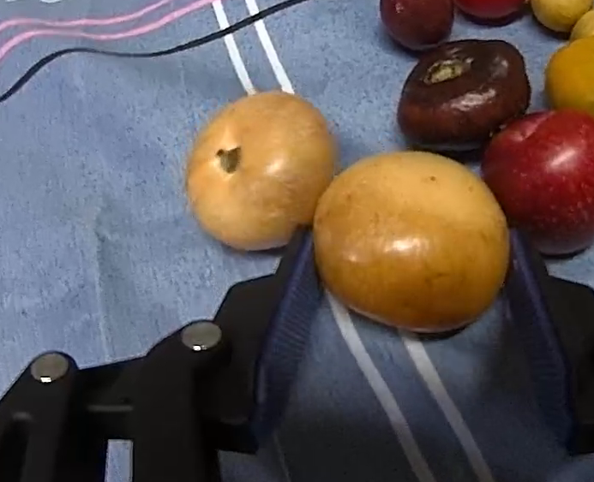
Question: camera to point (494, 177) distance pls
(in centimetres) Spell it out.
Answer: twelve centimetres

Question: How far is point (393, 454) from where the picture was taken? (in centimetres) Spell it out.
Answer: twelve centimetres

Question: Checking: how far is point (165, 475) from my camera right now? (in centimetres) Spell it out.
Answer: six centimetres

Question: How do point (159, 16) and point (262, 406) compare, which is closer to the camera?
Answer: point (262, 406)

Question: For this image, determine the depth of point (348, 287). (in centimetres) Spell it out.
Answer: eleven centimetres

